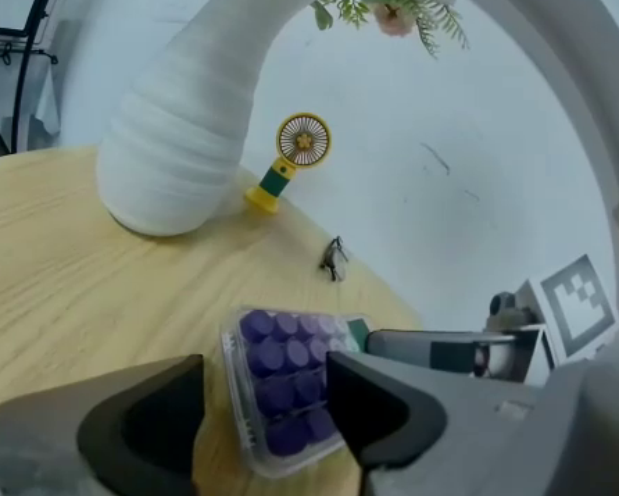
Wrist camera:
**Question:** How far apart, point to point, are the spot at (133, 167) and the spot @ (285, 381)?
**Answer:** 13.5cm

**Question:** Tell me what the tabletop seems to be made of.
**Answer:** It seems to be made of light-coloured wood or a wood-grain laminate.

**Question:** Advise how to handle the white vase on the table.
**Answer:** Grip it gently but firmly around its body and keep it upright so that it doesn't tip over.

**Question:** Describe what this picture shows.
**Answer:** A gripper's two fingers reach toward a clear-edged object with rows of round purple pieces on a wooden table, with a small yellow and green fan, a white ribbed vase and a small dark and silvery item nearby against a white wall.

